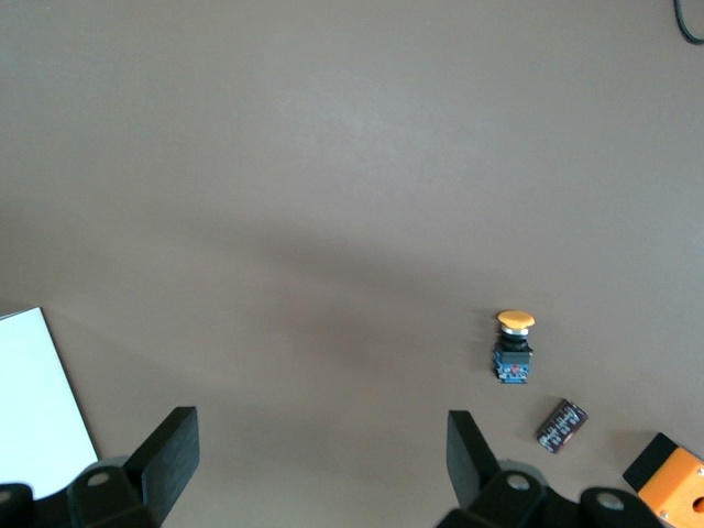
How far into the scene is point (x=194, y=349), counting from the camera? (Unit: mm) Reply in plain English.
The depth of point (x=194, y=349) is 519 millimeters.
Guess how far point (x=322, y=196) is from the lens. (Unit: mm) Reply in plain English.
Along the camera's viewing axis, point (x=322, y=196) is 481 millimeters out.
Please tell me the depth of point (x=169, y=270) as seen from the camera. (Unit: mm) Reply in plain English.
In this image, the depth of point (x=169, y=270) is roughly 500 millimeters.
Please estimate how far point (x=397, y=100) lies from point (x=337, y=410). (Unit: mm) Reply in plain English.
The distance from point (x=397, y=100) to point (x=337, y=410) is 374 millimeters.
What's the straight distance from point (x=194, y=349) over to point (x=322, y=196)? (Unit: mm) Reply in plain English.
As the crow flies, point (x=194, y=349) to point (x=322, y=196) is 244 millimeters.
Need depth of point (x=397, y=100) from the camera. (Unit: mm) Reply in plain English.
From the look of it, point (x=397, y=100) is 460 millimeters from the camera.
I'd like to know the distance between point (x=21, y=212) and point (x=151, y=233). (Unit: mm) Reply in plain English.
The distance from point (x=21, y=212) to point (x=151, y=233) is 153 millimeters.
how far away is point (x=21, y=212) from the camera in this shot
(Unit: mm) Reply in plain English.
From the viewpoint of this photo, point (x=21, y=212) is 490 millimeters away.
